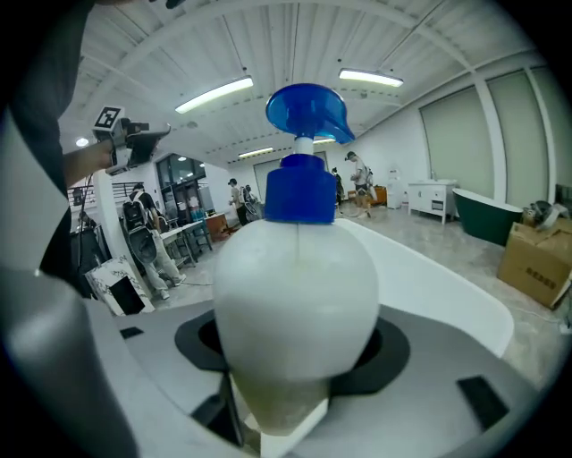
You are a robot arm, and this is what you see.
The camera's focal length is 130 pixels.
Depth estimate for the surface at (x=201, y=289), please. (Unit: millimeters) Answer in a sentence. In camera coordinates, the surface at (x=201, y=289) has a depth of 1551 mm.
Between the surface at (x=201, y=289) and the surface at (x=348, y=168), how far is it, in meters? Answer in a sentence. The direct distance between the surface at (x=348, y=168) and the surface at (x=201, y=289) works out to 6.332 m.
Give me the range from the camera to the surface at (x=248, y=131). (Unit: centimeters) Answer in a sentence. The surface at (x=248, y=131) appears at a camera distance of 316.5 cm.
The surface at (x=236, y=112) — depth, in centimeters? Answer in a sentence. The surface at (x=236, y=112) has a depth from the camera of 218.6 cm.
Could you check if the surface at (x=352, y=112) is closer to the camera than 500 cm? yes
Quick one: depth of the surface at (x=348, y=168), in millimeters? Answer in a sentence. The surface at (x=348, y=168) has a depth from the camera of 5299 mm.
